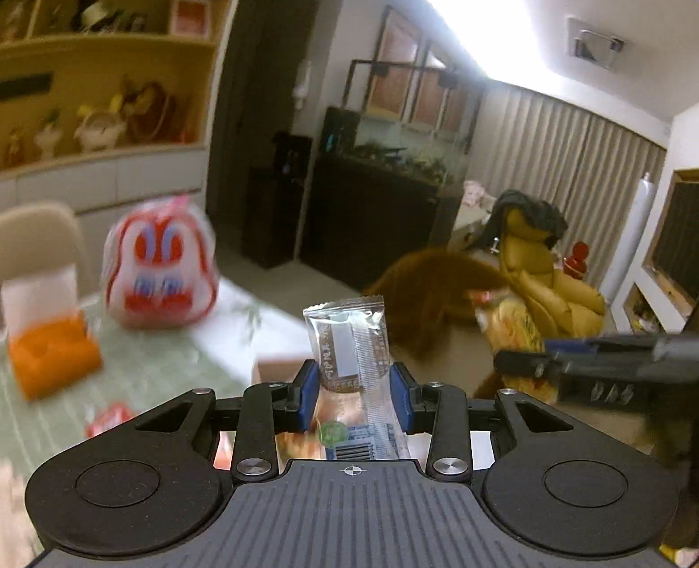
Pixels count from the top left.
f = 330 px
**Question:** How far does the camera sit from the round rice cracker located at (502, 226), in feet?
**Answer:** There isn't a round rice cracker in this view.

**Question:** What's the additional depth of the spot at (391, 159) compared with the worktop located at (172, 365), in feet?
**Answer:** About 5.5 feet

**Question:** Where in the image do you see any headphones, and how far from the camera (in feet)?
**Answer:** The camera can't see the headphones from here.

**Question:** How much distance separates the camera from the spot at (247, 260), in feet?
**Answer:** About 8.1 feet

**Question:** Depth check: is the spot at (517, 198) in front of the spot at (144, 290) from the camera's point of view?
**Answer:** No

